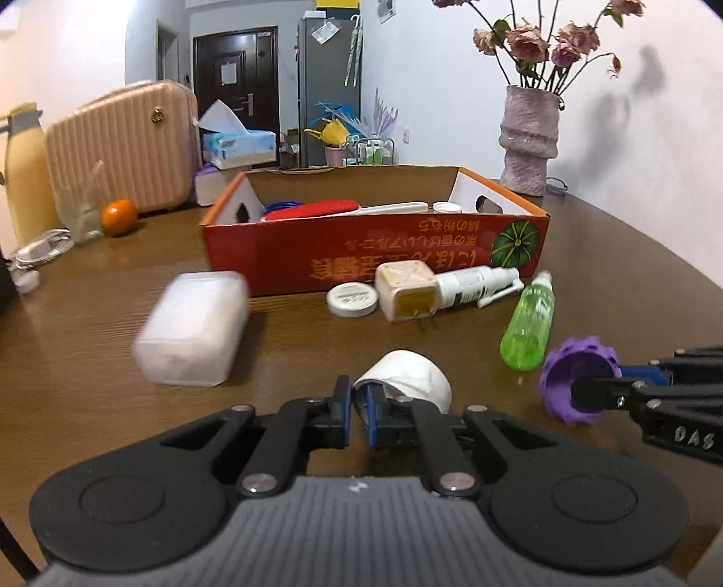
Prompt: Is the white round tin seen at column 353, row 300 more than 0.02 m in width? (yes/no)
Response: yes

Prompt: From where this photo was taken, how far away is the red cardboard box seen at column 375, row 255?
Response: about 28.4 cm

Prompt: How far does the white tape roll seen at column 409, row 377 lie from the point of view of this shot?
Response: about 14.1 cm

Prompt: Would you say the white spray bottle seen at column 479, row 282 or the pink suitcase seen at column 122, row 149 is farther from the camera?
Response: the pink suitcase

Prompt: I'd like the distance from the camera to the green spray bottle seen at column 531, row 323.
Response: about 21.2 cm

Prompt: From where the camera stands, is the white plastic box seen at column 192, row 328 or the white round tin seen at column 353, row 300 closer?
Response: the white plastic box

